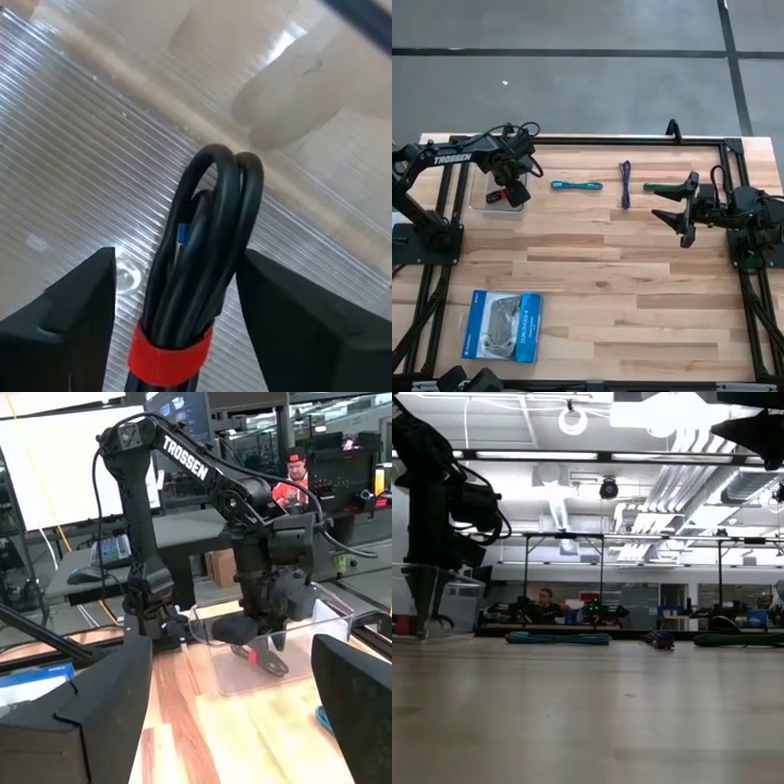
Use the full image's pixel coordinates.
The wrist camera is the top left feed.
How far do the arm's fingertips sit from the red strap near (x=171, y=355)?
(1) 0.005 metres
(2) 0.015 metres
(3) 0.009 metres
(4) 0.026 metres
4
